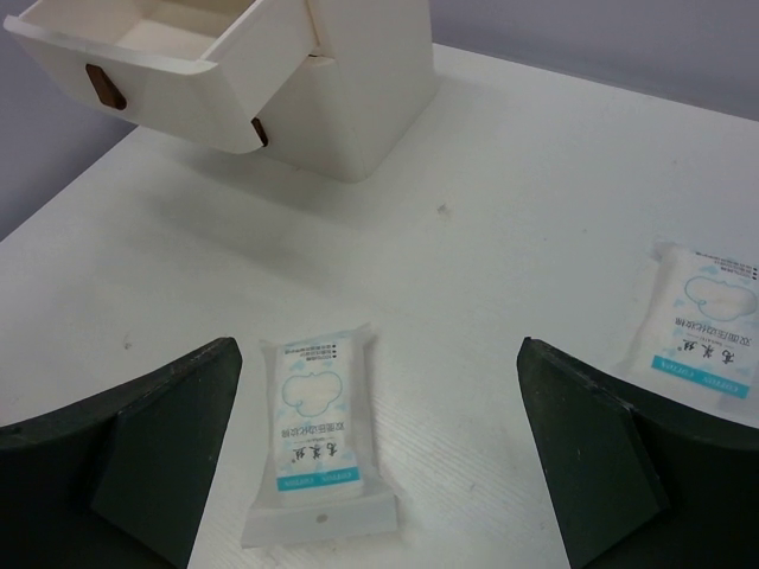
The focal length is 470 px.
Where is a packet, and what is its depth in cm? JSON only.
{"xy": [314, 427], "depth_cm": 35.2}
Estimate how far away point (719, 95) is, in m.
0.52
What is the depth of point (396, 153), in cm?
55.4
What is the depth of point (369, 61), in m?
0.45
